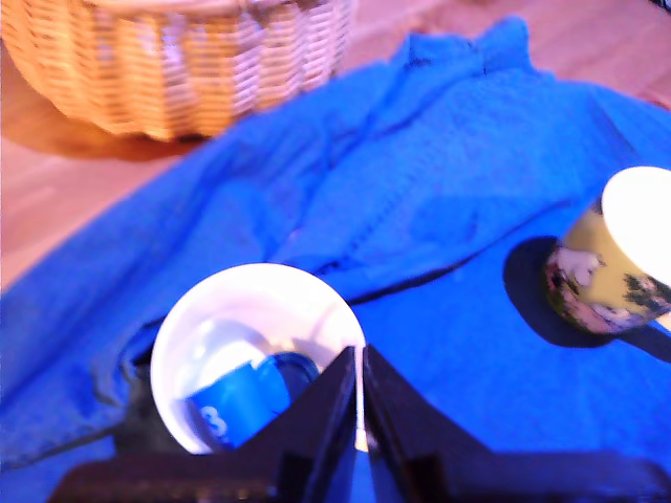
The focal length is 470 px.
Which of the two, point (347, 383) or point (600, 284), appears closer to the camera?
point (347, 383)

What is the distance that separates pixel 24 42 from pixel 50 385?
18.3 cm

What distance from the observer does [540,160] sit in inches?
12.49

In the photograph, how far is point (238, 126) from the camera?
0.288 metres

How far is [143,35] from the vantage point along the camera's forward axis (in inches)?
9.33

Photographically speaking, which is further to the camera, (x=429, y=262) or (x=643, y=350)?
(x=643, y=350)

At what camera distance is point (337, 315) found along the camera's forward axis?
204 millimetres

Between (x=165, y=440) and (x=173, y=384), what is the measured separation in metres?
0.068

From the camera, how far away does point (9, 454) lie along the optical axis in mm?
198

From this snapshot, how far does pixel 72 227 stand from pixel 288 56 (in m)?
0.164

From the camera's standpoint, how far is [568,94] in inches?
13.45

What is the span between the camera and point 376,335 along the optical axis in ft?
0.918

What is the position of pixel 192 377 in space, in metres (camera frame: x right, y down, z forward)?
(-0.062, 0.052, 0.202)

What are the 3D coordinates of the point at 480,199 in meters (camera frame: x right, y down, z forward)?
(0.091, -0.036, 0.304)

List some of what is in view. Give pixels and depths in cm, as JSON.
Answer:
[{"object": "basket", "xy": [178, 63], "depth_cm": 25.5}, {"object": "white mug", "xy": [257, 361], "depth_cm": 24.1}, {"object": "dark blue capsule", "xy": [245, 403], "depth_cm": 21.1}, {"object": "yellow cup", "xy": [620, 262], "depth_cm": 25.0}]

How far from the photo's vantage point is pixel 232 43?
25.4 centimetres

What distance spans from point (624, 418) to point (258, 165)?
0.264 metres

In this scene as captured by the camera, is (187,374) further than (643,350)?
No
